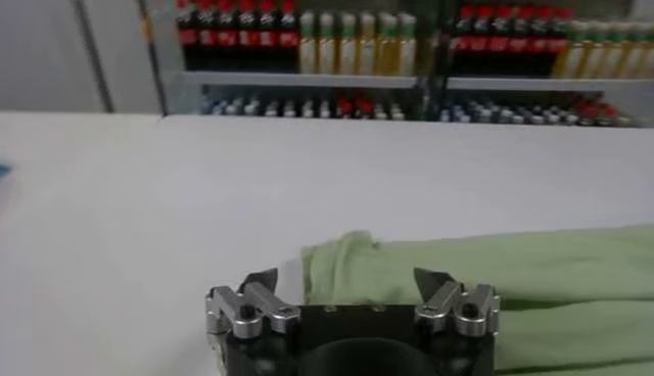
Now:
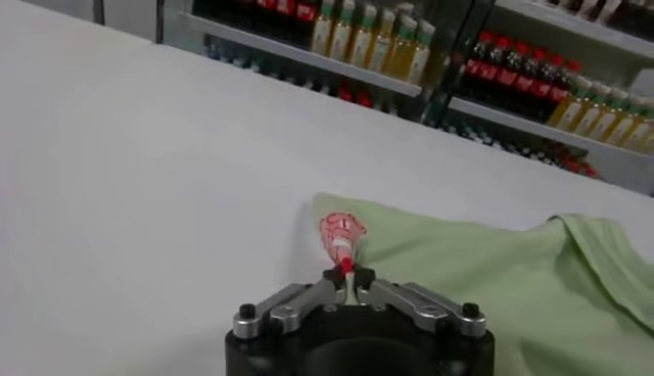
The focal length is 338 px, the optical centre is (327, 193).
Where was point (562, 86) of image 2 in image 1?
[557, 36]
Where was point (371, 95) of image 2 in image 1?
[369, 97]
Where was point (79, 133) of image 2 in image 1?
[127, 221]
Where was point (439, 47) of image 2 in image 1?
[424, 34]
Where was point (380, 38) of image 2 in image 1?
[364, 42]
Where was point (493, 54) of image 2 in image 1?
[478, 25]
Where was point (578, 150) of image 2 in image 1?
[592, 93]
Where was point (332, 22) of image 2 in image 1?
[315, 41]
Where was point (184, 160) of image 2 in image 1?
[220, 221]
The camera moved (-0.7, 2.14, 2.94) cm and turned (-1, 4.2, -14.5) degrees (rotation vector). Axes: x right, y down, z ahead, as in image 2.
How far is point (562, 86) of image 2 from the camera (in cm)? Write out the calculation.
Same point in image 1: (557, 36)
Lens distortion: small
Corrected for the turn = (557, 36) rotated by (1, -4.2, 14.5) degrees = (555, 94)
Disparity in y = 94 - 86 = 8 px, too small to triangulate
Depth by eye ≈ 123.9 cm
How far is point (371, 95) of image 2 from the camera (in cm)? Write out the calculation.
Same point in image 1: (369, 97)
Lens distortion: small
Corrected for the turn = (369, 97) rotated by (1, -4.2, 14.5) degrees = (368, 102)
Disparity in y = 102 - 95 = 7 px, too small to triangulate
Depth by eye ≈ 144.2 cm
